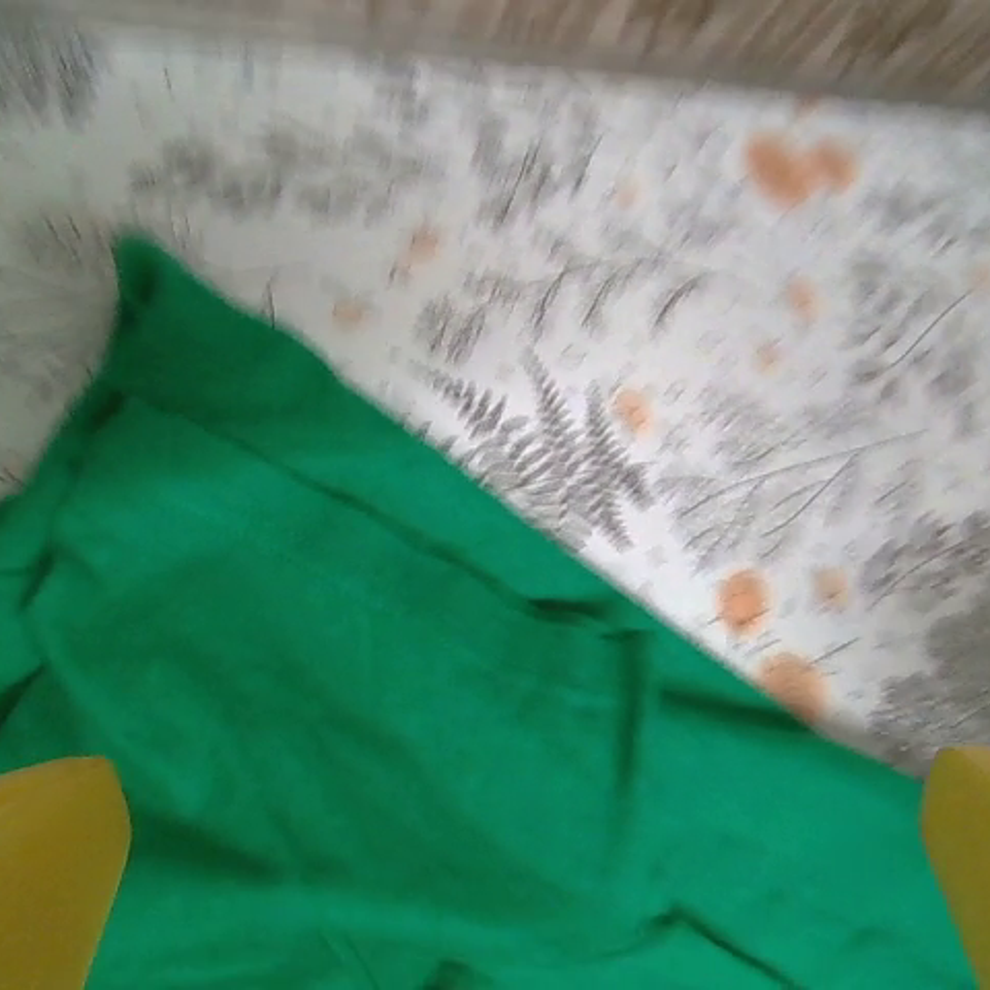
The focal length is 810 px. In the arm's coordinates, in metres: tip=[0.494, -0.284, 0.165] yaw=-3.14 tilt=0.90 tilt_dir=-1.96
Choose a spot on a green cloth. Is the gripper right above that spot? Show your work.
Green cloth: pixel (415, 757)
Where the gripper would land: (305, 796)
Offset right in the image ≈ 0.031 m
Offset up in the image ≈ 0.009 m
Image right, in the arm's axes = (cos(yaw), sin(yaw)) = (cos(-3.14), sin(-3.14)) = (-1.000, -0.002)
Image up, in the arm's axes = (-sin(yaw), cos(yaw)) = (0.002, -1.000)
Move = offset right × image right + offset up × image up = 0.031 × (-1.000, -0.002) + 0.009 × (0.002, -1.000) = (-0.031, -0.009) m
New position = tip + move = (0.494, -0.284) + (-0.031, -0.009) = (0.463, -0.293) m
Distance to move = √((-0.031)² + (-0.009)²) = 0.032 m
Lined up (within 0.02 m)? 0.032 ≥ 0.02, so no
